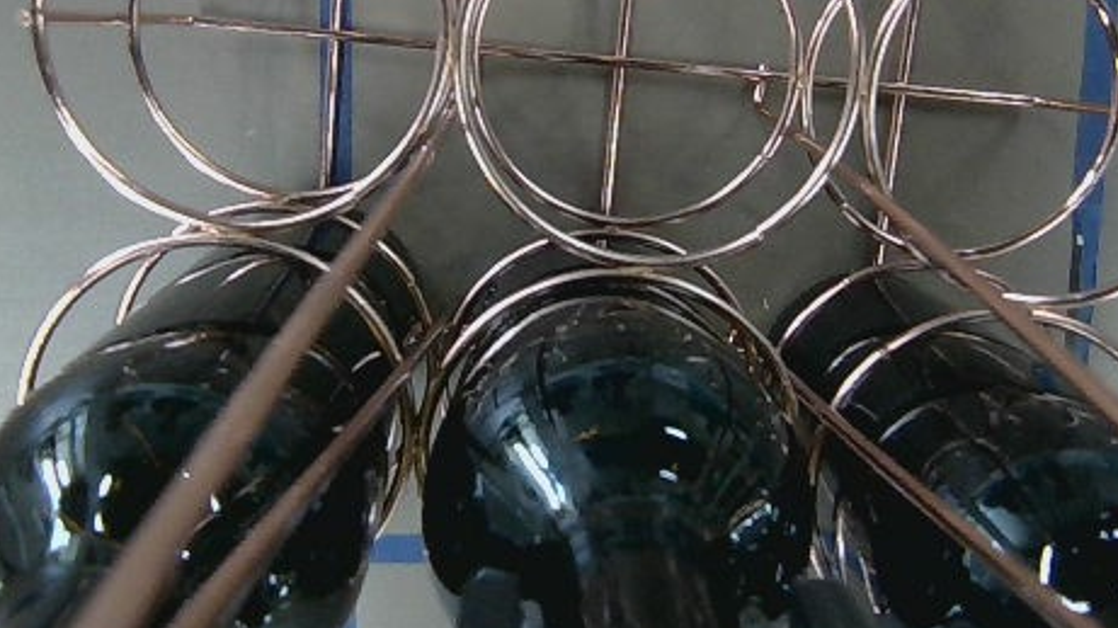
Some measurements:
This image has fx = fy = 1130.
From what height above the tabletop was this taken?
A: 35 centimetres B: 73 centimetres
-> A: 35 centimetres
